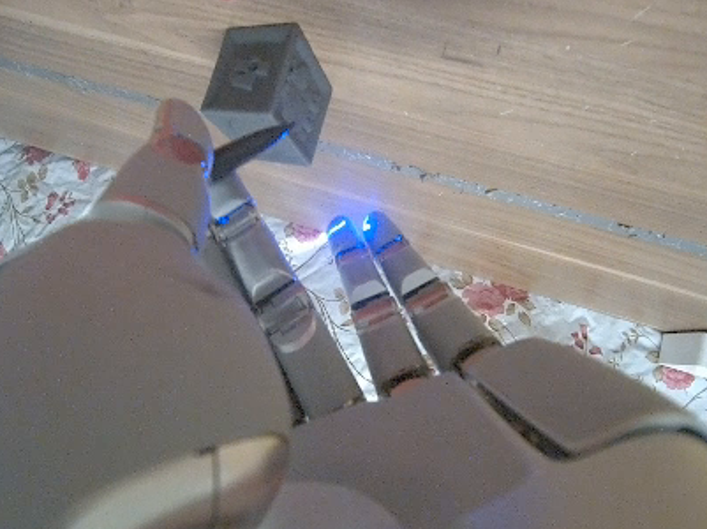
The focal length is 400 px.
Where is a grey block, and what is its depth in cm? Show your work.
Location: (268, 87)
Endpoints: (213, 70), (327, 107)
Span in pixels = √((327 − 213)² + (107 − 70)²) = 120 px
True span ≈ 7.4 cm
Depth = focal length × true span ÷ span in pixels = 400 × 7.4 ÷ 120 = 24.7 cm
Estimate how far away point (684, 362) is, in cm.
52.5
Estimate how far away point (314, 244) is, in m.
0.616
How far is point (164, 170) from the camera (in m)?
0.094
